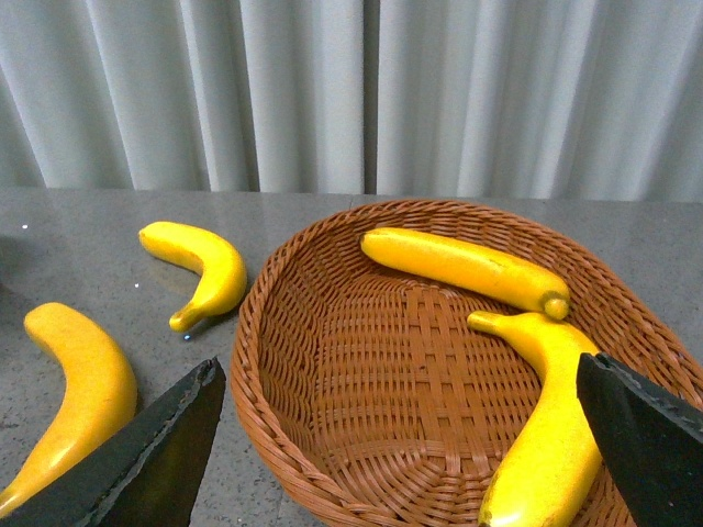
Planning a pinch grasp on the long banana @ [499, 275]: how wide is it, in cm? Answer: 3.8 cm
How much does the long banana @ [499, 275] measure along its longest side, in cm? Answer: 17.2 cm
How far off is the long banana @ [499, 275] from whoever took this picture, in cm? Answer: 34.3 cm
